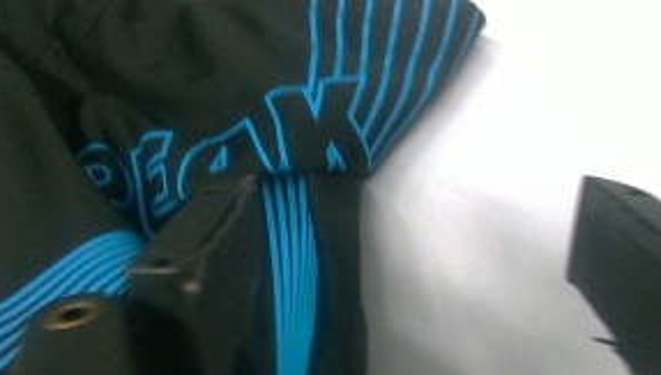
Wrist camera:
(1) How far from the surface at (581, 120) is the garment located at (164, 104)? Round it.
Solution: About 16cm
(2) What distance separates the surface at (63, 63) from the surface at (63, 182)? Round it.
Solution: About 9cm
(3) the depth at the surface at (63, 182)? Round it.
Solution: About 17cm
